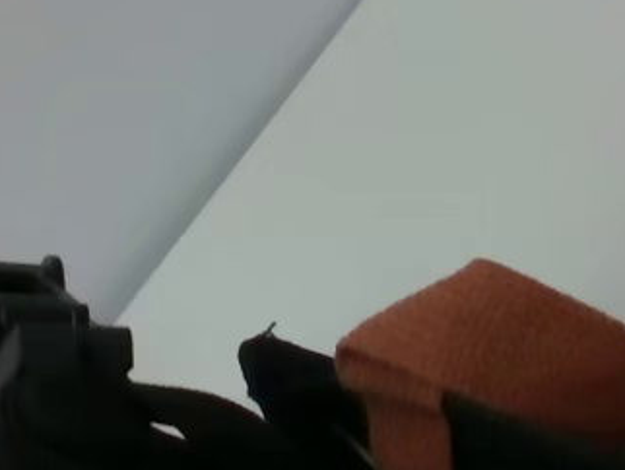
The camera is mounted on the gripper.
[request] Is the spot at (383, 296) located more distant from the camera compared to the spot at (284, 131)?
[reply] No
[request] Distance of the spot at (68, 136) from the lens (cm)?
[reply] 75.3
[request] What is the depth value of the spot at (493, 158) (cm)?
[reply] 59.7
[request] Distance from camera to the spot at (559, 65): does it exceed 100cm?
[reply] No
